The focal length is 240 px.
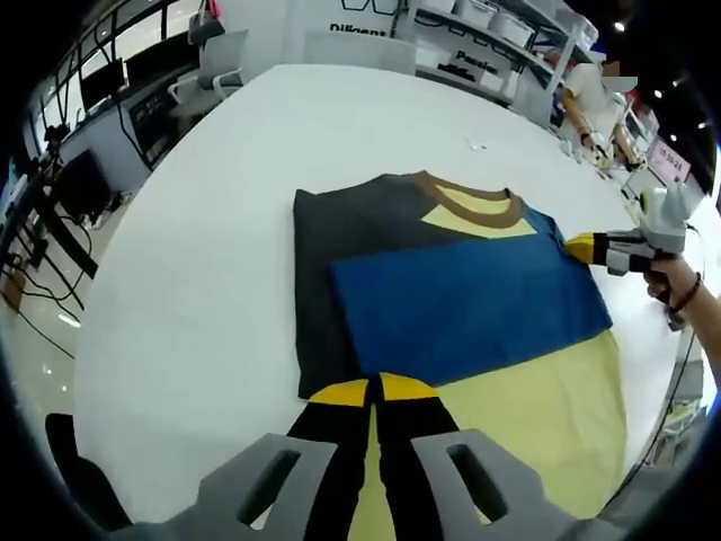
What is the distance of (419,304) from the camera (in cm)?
14.4

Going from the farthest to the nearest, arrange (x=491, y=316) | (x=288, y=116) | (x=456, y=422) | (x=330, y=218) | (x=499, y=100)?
(x=499, y=100), (x=288, y=116), (x=330, y=218), (x=491, y=316), (x=456, y=422)

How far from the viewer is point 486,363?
13.5 centimetres

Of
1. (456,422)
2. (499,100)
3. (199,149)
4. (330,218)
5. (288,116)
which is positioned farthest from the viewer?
(499,100)

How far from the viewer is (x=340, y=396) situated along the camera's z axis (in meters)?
0.088

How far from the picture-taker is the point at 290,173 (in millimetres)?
210

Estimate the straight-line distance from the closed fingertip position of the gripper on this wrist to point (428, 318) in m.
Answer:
0.049

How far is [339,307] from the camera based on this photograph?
14.0 cm

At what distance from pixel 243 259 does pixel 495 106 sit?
3.314 feet

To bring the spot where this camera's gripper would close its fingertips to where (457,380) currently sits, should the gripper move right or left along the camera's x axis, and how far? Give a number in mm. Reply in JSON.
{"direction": "right", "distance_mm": 59}

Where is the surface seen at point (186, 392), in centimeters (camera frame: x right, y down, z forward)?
(-10.7, 7.3, 9.8)

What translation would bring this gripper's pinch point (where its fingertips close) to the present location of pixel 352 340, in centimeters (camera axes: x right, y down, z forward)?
(-0.5, -1.2, 0.4)

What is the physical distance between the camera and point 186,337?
0.381ft

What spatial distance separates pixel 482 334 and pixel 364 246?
0.103 meters

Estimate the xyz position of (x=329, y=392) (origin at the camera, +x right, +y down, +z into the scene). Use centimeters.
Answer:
(-1.5, 5.1, 9.0)

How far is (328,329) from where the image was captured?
13.2 cm

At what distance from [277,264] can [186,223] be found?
10.1 centimetres

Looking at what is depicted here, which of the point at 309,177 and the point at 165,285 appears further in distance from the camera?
the point at 309,177

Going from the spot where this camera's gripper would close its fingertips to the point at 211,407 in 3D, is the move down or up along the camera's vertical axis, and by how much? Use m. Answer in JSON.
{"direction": "down", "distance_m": 0.027}

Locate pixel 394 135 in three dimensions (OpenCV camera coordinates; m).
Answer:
(0.040, -0.185, 0.289)

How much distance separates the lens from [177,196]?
0.176 meters

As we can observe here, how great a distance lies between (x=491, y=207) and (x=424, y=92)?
484 mm

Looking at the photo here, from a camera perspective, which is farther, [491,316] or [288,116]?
[288,116]

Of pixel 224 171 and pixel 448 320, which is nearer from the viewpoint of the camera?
pixel 448 320

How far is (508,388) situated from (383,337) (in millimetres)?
99

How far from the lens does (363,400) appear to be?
86mm

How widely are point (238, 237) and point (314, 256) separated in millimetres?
65
